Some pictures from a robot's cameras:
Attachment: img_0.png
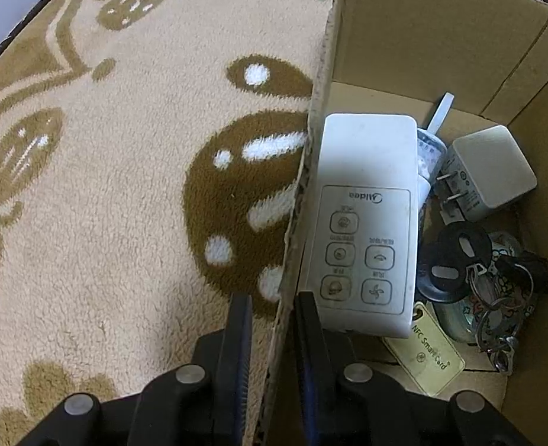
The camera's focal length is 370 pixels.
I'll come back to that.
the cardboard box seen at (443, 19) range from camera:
5.9 inches.
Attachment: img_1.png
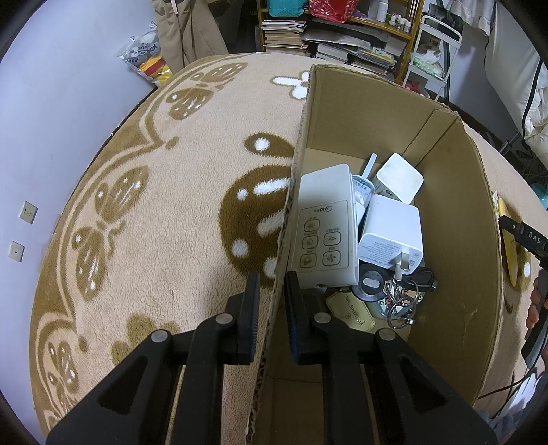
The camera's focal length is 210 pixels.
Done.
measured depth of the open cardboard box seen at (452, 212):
5.1 inches.
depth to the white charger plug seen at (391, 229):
5.5 inches.
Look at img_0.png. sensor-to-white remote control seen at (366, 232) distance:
5.9 inches.
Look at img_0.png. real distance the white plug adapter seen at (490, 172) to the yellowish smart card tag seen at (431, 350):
4.0 inches.
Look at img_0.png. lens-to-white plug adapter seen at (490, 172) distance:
6.9 inches.
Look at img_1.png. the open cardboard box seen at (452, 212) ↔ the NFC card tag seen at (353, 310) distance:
4.8 inches.
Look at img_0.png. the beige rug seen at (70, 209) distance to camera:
8.1 inches.
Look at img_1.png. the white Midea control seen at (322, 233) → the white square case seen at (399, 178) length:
4.4 inches.
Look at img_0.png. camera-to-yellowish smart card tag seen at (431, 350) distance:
6.8 inches.
